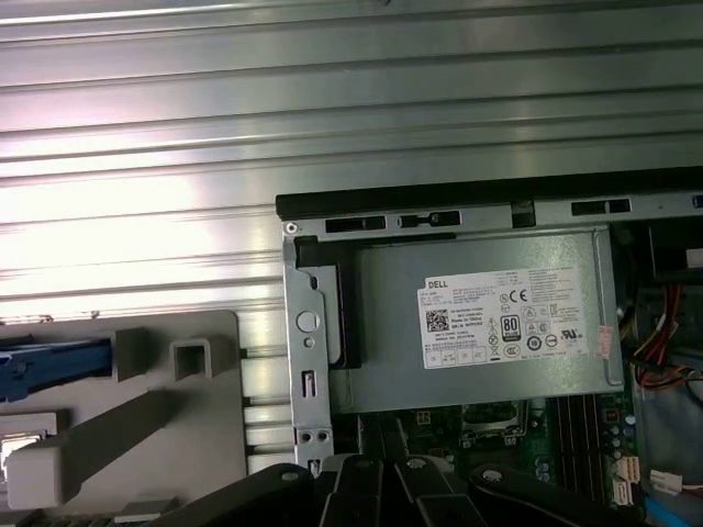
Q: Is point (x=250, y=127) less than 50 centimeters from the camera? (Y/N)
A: Y.
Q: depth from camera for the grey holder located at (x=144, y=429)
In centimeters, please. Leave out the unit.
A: 31.7
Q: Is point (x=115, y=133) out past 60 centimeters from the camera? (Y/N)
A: N.
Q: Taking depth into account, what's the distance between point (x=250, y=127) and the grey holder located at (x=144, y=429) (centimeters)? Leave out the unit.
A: 25.3
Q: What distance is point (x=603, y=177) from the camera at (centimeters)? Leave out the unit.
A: 19.5
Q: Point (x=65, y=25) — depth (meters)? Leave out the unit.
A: 0.373
